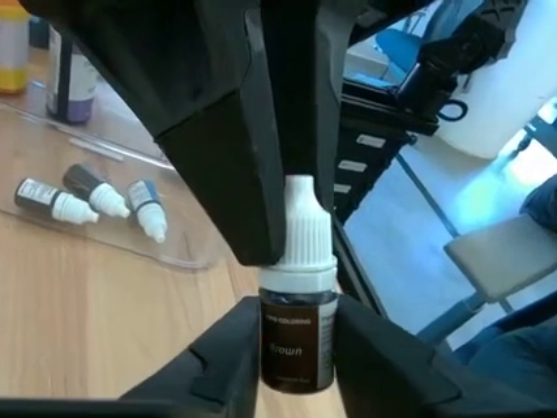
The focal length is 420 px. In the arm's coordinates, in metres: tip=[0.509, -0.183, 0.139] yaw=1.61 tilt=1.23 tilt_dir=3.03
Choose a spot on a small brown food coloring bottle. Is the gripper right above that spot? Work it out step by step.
Small brown food coloring bottle: at (295, 342)
Going straight down, the gripper lands at: (283, 313)
Gap right in the picture ≈ -0.003 m
Gap up in the picture ≈ -0.015 m
Picture right, in the arm's axes = (cos(yaw), sin(yaw)) = (cos(1.61), sin(1.61)) = (-0.039, 0.999)
Picture up, in the arm's axes = (-sin(yaw), cos(yaw)) = (-0.999, -0.039)
Move = gap right × picture right + gap up × picture up = -0.003 × (-0.039, 0.999) + (-0.015) × (-0.999, -0.039) = (0.015, -0.002) m
New position = tip + move = (0.509, -0.183) + (0.015, -0.002) = (0.524, -0.185) m
Length of the move = √(0.015² + (-0.002)²) = 0.015 m
Lined up (within 0.02 m)? 0.015 < 0.02, so yes
